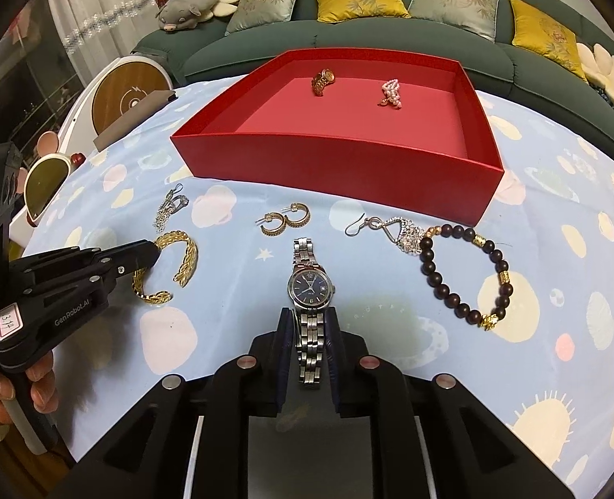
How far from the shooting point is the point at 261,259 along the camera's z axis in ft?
0.51

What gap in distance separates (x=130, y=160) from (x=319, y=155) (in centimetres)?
31.3

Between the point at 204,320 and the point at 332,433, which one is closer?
the point at 332,433

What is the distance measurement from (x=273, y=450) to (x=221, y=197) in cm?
18.0

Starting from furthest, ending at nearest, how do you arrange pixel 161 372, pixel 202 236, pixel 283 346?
pixel 202 236
pixel 161 372
pixel 283 346

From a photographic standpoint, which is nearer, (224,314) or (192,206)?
(224,314)

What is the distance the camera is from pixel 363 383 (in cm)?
7.0

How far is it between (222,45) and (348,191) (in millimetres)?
1184

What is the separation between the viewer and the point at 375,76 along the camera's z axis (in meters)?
0.27

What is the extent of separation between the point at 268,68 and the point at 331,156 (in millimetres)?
219

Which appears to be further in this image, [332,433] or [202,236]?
[202,236]

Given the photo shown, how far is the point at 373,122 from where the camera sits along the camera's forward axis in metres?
0.21

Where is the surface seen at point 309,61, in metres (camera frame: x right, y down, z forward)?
(0.002, -0.267, 0.283)

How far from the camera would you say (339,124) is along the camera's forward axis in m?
0.22

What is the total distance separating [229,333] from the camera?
131mm

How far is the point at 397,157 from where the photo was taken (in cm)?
12.0

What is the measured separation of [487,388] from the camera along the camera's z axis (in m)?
0.09

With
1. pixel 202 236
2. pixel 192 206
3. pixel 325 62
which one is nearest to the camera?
pixel 202 236

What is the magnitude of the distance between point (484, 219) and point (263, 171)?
0.529 feet

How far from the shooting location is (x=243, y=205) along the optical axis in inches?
7.14

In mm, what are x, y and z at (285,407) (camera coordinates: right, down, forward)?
(-11, 78, 105)

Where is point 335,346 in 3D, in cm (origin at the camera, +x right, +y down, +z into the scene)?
(1.1, 3.7, 8.9)

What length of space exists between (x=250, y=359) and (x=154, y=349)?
0.327ft
